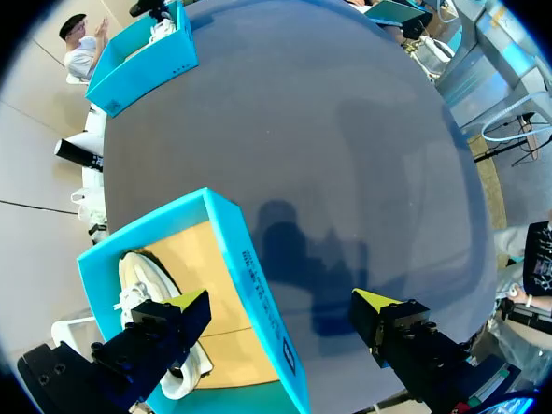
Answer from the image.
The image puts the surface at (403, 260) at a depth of 12.5 inches.
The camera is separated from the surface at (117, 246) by 9.3 inches.
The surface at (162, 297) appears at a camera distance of 10.7 inches.
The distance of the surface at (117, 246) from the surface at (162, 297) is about 4.6 inches.
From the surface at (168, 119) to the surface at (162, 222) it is 11.1 inches.
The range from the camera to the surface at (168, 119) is 14.9 inches.
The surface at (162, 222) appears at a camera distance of 9.4 inches.
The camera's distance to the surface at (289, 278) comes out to 12.7 inches.
